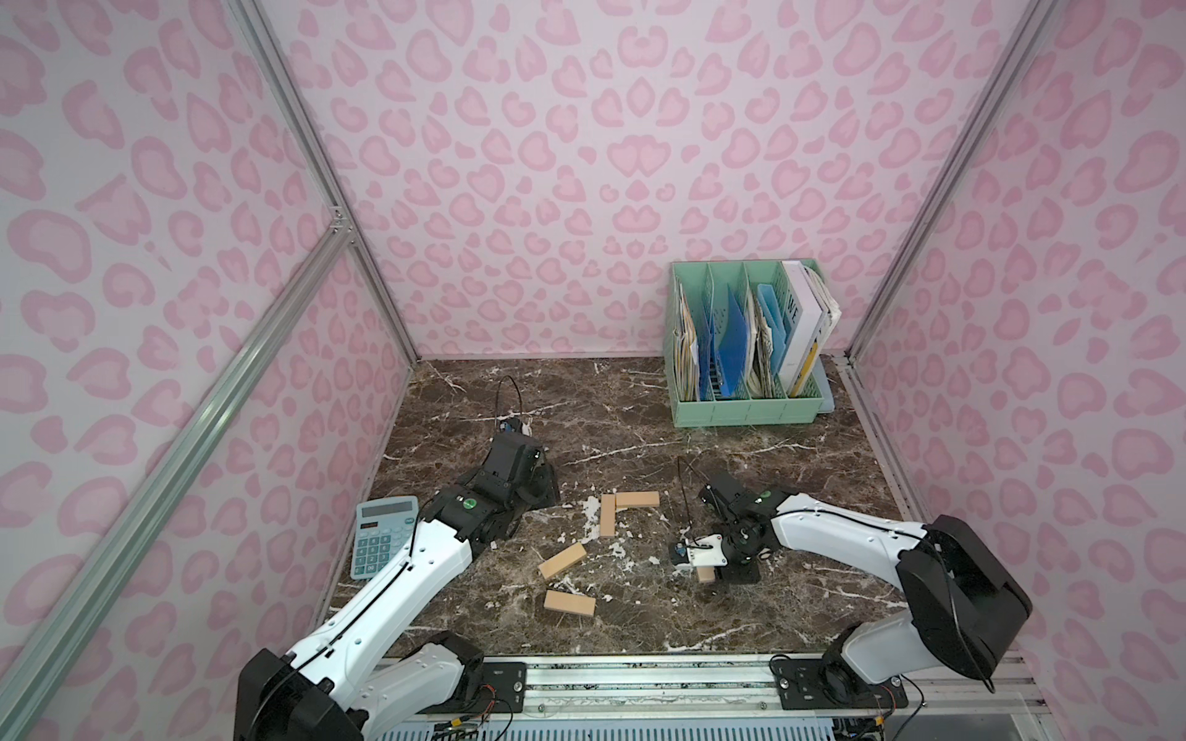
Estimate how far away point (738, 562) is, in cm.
76.3
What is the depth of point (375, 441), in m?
1.113
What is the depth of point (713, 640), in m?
0.799
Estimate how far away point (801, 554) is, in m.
0.892
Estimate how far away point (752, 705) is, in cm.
74.2
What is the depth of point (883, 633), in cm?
57.0
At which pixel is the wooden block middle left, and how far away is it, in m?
(557, 563), 0.879 m
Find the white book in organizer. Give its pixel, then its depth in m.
(797, 365), 1.060 m
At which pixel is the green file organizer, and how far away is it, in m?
(742, 341), 0.987 m
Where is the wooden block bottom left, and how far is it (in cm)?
(567, 601), 83.0 cm
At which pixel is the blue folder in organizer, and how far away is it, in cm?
(733, 383), 111.2 cm
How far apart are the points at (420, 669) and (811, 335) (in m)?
0.912
